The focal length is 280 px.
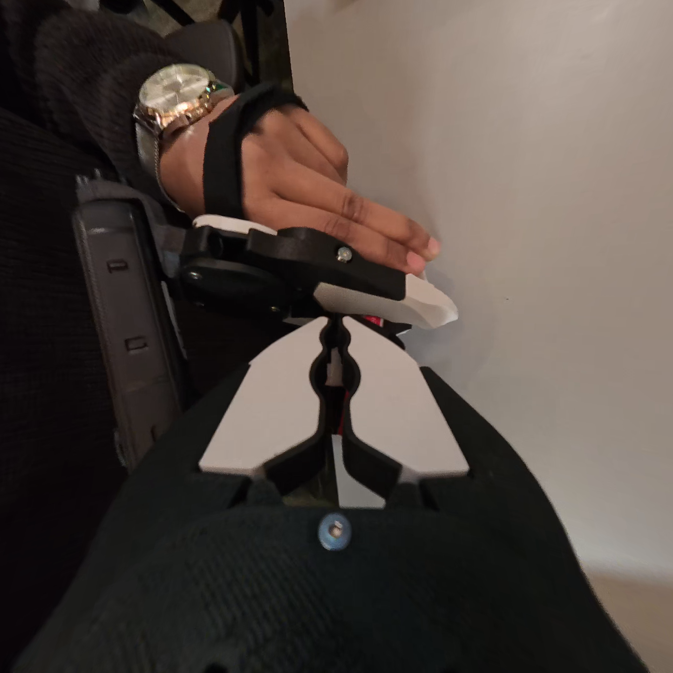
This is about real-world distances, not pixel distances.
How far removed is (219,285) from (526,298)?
7.47 inches

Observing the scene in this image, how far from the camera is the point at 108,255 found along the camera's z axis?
0.10m

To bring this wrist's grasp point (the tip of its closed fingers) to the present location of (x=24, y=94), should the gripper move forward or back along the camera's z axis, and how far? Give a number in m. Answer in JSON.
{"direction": "forward", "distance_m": 0.058}

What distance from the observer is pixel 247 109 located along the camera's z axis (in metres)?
0.12

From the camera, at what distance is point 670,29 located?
15.0cm

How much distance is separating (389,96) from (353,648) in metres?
0.30

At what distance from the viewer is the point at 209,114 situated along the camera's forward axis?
15.5 cm

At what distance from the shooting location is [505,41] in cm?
18.5

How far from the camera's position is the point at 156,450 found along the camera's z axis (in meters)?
0.07

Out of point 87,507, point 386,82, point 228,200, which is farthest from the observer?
point 386,82

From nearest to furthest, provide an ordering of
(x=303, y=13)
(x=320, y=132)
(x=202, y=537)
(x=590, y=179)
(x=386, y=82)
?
1. (x=202, y=537)
2. (x=320, y=132)
3. (x=590, y=179)
4. (x=386, y=82)
5. (x=303, y=13)

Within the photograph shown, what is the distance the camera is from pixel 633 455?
16.8 cm

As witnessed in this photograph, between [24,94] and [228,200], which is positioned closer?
[228,200]

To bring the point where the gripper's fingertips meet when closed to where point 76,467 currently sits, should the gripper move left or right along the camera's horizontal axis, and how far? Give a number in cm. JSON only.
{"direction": "left", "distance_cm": 17.9}

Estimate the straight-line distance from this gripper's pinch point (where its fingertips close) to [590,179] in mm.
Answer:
177

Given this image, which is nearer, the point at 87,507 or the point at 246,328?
the point at 87,507

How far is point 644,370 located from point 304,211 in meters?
0.21

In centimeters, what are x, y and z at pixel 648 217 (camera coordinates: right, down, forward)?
(17.5, -6.7, 15.9)

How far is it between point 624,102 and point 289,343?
23.2cm

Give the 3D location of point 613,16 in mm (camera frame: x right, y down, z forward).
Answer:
(157, -181, 160)

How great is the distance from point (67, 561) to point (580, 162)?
42.1 centimetres

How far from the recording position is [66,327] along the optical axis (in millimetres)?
193

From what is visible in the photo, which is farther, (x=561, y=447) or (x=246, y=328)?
(x=246, y=328)

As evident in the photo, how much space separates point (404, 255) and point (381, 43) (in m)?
0.21

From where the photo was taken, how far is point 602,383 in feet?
0.57

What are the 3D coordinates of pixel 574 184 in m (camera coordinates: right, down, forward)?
(0.146, -0.093, 0.173)

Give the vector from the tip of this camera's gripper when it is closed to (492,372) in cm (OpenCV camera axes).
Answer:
(11.1, 3.3, 5.5)
